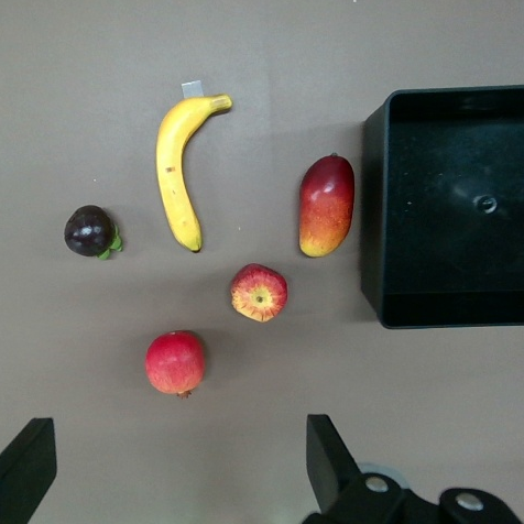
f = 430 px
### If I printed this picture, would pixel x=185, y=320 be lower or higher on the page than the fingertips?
In the picture, pixel x=185, y=320 appears higher than the fingertips.

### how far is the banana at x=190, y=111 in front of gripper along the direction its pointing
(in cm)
34.9 centimeters or so.

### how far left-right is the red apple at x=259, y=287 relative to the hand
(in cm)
About 6.7 centimeters right.

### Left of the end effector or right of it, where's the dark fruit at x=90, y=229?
The answer is left.

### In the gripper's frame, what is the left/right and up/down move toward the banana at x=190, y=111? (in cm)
Go 1.3 centimeters left and 20.9 centimeters up.

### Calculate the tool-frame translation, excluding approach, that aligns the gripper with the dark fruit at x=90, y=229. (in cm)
It's 13.2 centimeters left and 7.3 centimeters up.

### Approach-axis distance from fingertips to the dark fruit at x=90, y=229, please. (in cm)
34.8 centimeters in the pointing direction.

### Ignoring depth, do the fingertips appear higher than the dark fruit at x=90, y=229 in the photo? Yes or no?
No.

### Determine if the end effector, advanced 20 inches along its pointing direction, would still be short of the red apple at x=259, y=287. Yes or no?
No

